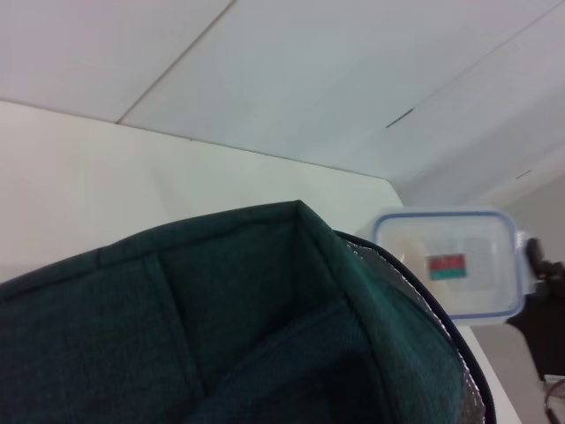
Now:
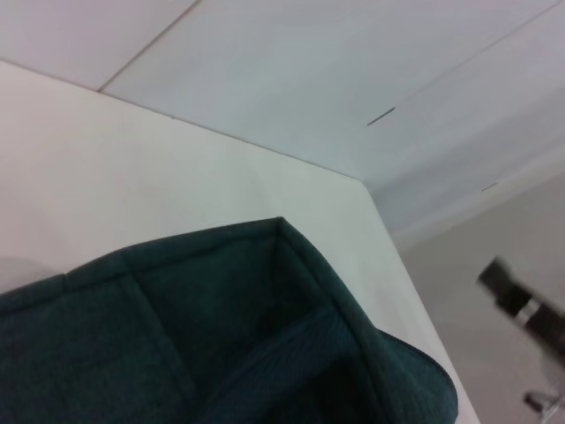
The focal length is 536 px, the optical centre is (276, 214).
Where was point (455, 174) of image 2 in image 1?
[484, 165]
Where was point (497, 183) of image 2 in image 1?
[530, 169]
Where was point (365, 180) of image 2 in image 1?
[389, 178]
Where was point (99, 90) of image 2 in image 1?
[117, 122]
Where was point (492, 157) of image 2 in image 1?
[521, 146]
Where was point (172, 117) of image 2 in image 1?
[190, 139]
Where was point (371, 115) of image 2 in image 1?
[388, 118]
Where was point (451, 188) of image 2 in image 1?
[481, 178]
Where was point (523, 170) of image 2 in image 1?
[556, 154]
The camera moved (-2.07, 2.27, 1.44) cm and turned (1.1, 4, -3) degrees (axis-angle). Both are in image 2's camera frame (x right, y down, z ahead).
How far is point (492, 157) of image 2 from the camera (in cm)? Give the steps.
Same point in image 1: (521, 146)
Lens distortion: small
With the camera's turn undone = (521, 146) rotated by (-1.1, -4, 3) degrees = (479, 170)
Parallax in x = 479 - 492 = -13 px
Pixels from centre = 479 - 276 = 203 px
Depth = (focal length * move right - pixels from centre * move ahead) / parallax = (536 * (-2.07) - 203 * 1.44) / (-13) = (-1109.52 - 292.32) / (-13) = -1401.84 / (-13) = 107.8 cm
